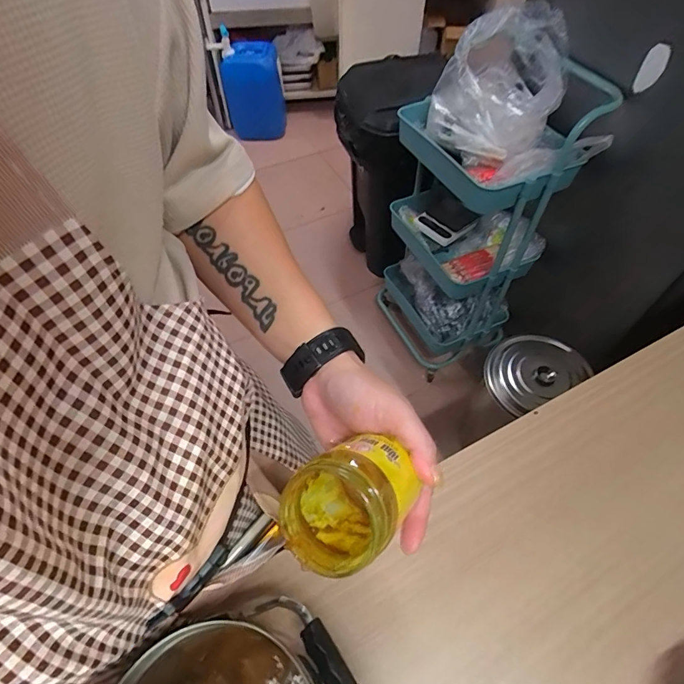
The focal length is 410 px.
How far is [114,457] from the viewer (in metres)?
0.214

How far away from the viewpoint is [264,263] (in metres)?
0.343

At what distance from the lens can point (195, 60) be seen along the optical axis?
275 millimetres

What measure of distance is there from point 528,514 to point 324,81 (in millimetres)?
2643

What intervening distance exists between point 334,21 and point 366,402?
9.089 ft

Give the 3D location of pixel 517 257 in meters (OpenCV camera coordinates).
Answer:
(0.462, -0.222, 1.097)

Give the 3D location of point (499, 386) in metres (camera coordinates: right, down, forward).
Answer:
(0.385, 0.110, 1.012)

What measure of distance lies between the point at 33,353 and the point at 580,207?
125.3 cm

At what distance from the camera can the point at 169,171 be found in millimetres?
307

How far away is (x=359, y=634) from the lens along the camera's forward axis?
0.373 meters

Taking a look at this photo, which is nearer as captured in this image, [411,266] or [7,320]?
[7,320]

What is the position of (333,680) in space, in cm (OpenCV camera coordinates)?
(-0.7, 25.8, 31.4)

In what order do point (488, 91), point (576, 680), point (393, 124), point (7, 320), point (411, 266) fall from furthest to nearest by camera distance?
point (411, 266)
point (393, 124)
point (488, 91)
point (576, 680)
point (7, 320)

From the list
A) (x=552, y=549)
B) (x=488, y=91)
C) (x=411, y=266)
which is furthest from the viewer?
(x=411, y=266)

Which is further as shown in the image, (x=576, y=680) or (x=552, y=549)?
(x=552, y=549)

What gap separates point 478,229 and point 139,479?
1286 mm

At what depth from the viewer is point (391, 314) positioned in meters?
1.565

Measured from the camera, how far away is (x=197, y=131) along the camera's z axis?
0.297 meters

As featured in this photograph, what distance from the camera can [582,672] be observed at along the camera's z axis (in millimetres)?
355

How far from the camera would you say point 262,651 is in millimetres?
336

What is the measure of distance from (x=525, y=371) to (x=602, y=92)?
622mm

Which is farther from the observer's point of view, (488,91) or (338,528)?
(488,91)

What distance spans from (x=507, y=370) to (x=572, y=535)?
65.9cm
